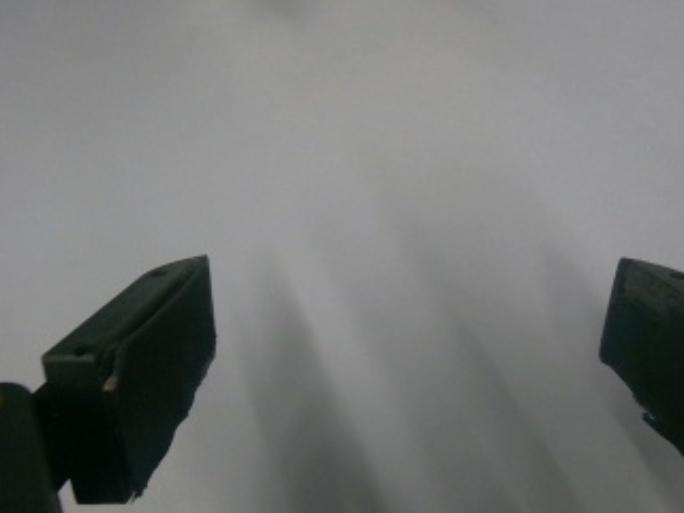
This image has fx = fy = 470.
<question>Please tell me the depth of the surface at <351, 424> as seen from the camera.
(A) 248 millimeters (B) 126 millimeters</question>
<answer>B</answer>
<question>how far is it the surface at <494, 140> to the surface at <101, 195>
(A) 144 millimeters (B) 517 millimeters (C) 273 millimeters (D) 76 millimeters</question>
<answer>A</answer>
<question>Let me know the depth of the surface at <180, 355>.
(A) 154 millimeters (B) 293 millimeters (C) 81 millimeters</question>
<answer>C</answer>
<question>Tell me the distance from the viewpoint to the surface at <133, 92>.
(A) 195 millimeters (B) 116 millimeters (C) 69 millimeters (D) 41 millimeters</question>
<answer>A</answer>
